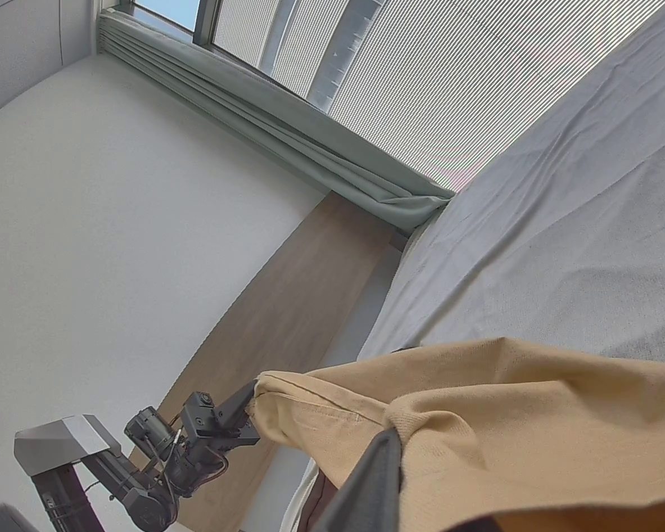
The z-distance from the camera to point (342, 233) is 1.38 meters.
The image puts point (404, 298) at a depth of 0.94 meters.
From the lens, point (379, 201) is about 1.31 meters away.
